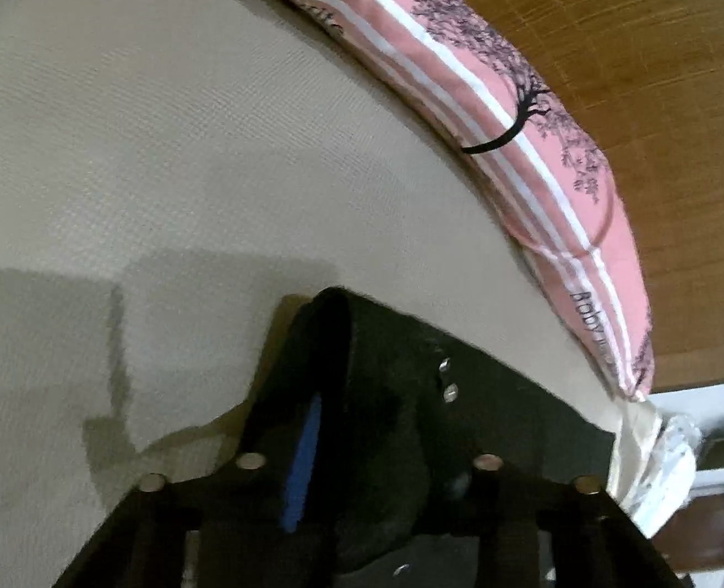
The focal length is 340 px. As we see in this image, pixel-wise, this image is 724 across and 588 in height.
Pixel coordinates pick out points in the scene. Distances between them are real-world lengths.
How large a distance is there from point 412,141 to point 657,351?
2.622 ft

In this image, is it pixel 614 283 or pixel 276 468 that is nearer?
pixel 276 468

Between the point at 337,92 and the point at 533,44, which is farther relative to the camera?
the point at 533,44

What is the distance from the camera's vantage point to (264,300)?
128 mm

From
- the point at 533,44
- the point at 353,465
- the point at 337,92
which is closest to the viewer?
the point at 353,465

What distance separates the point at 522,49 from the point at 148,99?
37.4cm

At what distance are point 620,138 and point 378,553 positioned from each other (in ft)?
1.593

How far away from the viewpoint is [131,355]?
0.091 m

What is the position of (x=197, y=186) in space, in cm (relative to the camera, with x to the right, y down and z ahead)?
(-6.5, -4.3, 11.8)

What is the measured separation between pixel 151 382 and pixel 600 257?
343 mm

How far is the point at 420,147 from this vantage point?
221mm

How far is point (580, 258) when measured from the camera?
25.8 cm

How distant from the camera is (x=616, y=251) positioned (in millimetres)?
272

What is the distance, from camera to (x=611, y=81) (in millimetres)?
253

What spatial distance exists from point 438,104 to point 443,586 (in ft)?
1.018

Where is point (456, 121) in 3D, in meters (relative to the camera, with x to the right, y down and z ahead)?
(0.063, -0.117, 0.201)

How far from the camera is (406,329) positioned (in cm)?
14.9

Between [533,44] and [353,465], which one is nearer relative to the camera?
[353,465]

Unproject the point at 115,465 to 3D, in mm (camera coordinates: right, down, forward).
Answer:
(-81, 55, 78)

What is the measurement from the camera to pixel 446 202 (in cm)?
22.5

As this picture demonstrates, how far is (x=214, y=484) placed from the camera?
2.67 inches

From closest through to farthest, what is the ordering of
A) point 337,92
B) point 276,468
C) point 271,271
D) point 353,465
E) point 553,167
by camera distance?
point 276,468 < point 353,465 < point 271,271 < point 337,92 < point 553,167

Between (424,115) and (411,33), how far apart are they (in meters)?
0.068
